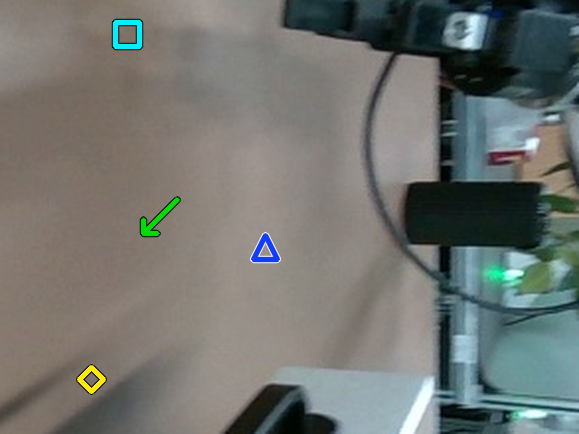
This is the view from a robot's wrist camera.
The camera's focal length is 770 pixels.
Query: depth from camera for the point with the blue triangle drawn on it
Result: The image puts the point with the blue triangle drawn on it at a depth of 0.678 m.
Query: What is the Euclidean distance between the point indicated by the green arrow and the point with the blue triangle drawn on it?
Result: The distance of the point indicated by the green arrow from the point with the blue triangle drawn on it is about 0.207 m.
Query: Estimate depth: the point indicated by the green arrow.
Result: The camera sees the point indicated by the green arrow at a depth of 0.484 m.
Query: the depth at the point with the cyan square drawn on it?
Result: The camera is separated from the point with the cyan square drawn on it by 0.465 m.
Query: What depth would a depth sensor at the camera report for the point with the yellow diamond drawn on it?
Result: Judging by eye, the point with the yellow diamond drawn on it is 0.430 m from the camera.
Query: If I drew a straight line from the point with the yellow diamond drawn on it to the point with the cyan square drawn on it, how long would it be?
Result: A straight line from the point with the yellow diamond drawn on it to the point with the cyan square drawn on it would be 0.206 m long.
